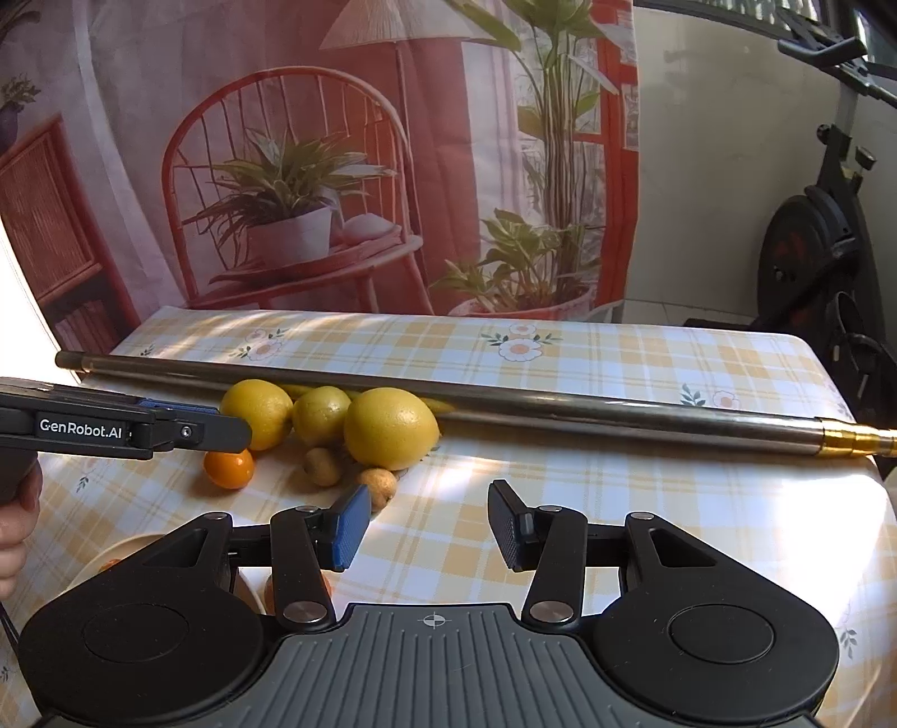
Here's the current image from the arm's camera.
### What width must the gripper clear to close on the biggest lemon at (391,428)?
0.061 m.

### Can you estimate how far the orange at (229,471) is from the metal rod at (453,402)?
0.169 m.

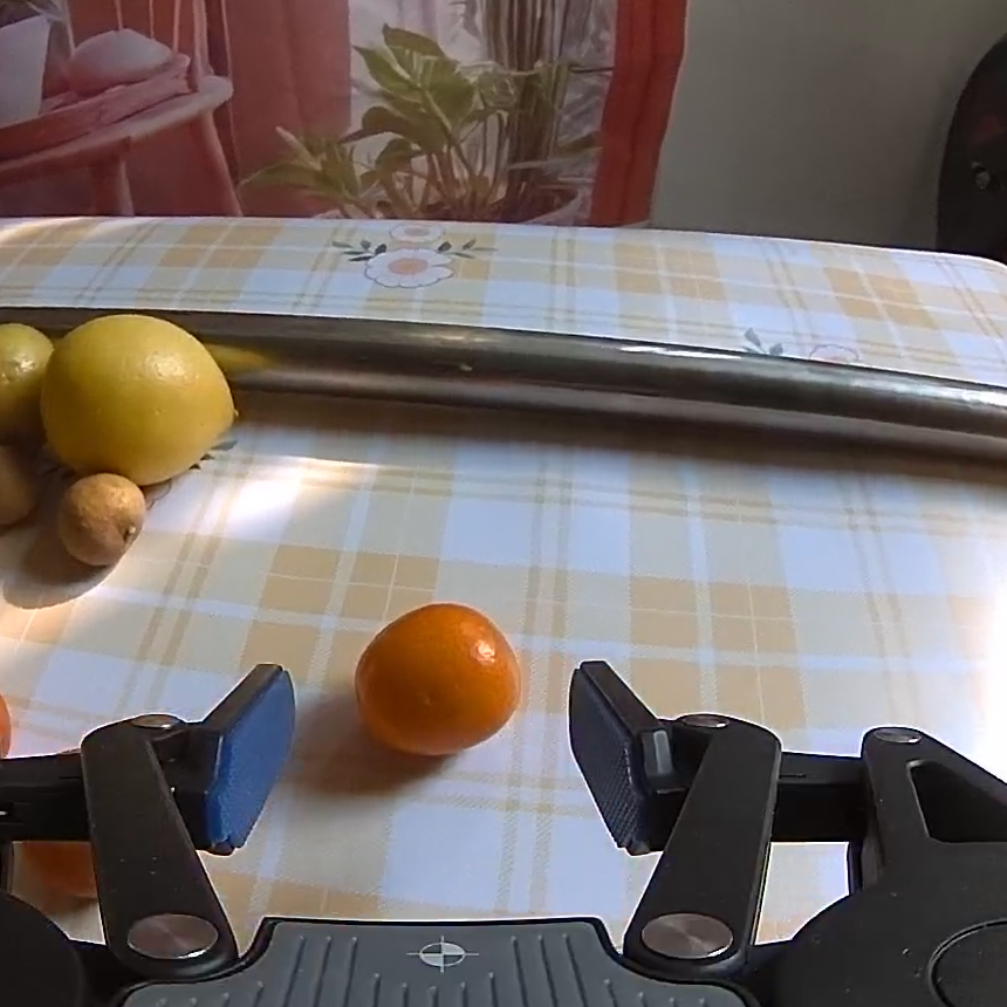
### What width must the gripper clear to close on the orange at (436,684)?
0.039 m.

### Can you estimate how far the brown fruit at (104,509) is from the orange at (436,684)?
0.115 m.

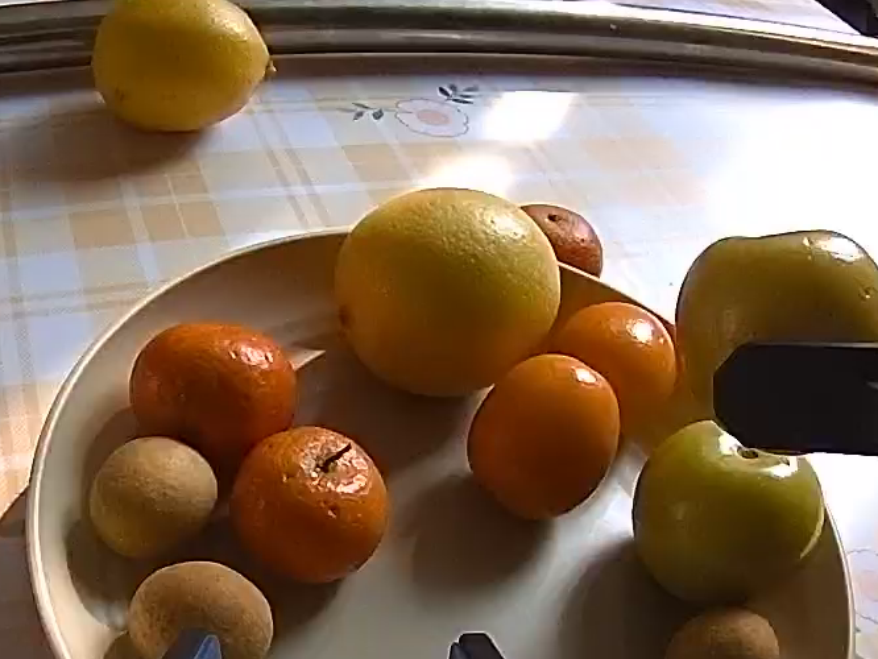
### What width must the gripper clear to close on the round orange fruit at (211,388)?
0.039 m.

